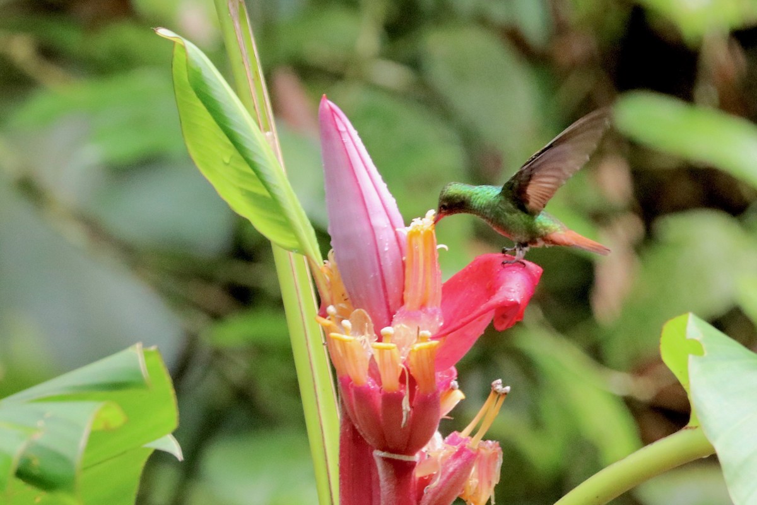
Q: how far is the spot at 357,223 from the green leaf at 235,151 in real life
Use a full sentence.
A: The actual distance between the green leaf at 235,151 and the spot at 357,223 is close to 0.068 meters.
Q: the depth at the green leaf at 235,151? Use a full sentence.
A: The camera's distance to the green leaf at 235,151 comes out to 0.541 meters.
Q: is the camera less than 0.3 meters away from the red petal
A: no
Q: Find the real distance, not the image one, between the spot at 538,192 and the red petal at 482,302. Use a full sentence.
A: The Euclidean distance from the spot at 538,192 to the red petal at 482,302 measures 0.146 meters.
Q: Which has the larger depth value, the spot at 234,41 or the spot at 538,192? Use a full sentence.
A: Between the spot at 234,41 and the spot at 538,192, the object deeper in the scene is the spot at 538,192.
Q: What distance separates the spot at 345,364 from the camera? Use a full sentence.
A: The spot at 345,364 is at a depth of 0.522 meters.
